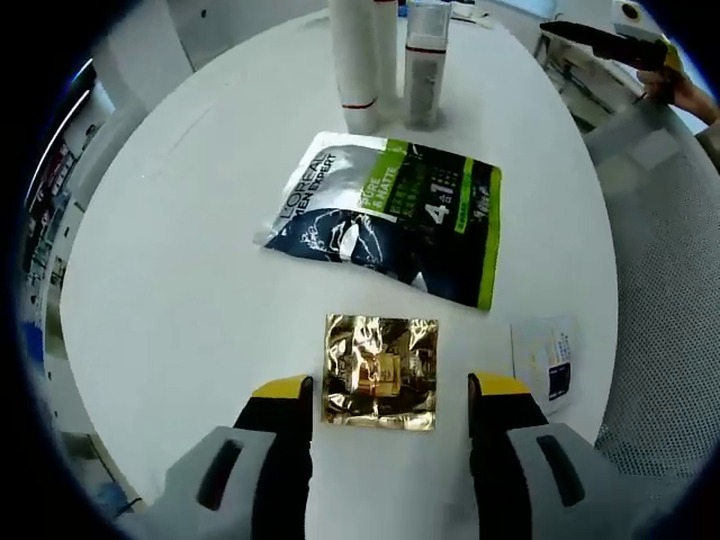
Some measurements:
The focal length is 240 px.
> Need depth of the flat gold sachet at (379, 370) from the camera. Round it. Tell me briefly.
Estimated at 0.12 metres.
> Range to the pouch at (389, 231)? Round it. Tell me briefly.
0.14 metres, roughly.
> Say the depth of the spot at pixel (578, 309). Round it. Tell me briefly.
Estimated at 0.13 metres.
